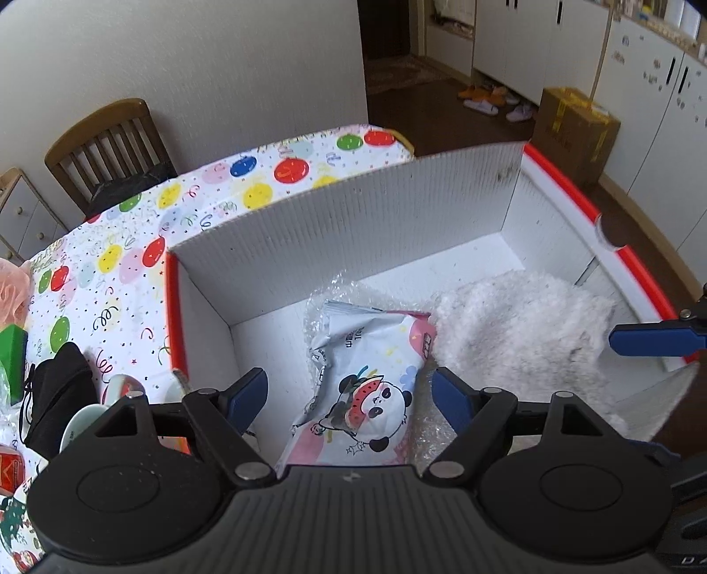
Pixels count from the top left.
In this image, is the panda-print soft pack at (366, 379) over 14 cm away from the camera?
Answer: yes
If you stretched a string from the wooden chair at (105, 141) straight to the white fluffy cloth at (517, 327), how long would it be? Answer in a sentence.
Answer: The straight-line distance between the wooden chair at (105, 141) and the white fluffy cloth at (517, 327) is 120.2 cm.
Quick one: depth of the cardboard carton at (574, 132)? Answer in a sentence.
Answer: From the lens, the cardboard carton at (574, 132) is about 113.0 cm away.
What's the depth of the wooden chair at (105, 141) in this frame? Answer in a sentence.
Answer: By my estimate, the wooden chair at (105, 141) is 77.9 cm from the camera.
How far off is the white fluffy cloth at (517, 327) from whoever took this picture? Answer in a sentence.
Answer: The white fluffy cloth at (517, 327) lies at roughly 19.5 cm from the camera.
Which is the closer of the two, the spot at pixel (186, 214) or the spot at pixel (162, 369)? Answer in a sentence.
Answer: Looking at the spot at pixel (186, 214) and the spot at pixel (162, 369), the camera sits closer to the spot at pixel (162, 369).
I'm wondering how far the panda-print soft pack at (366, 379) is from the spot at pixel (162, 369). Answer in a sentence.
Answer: A string stretched from the spot at pixel (162, 369) to the panda-print soft pack at (366, 379) would measure 19.1 cm.
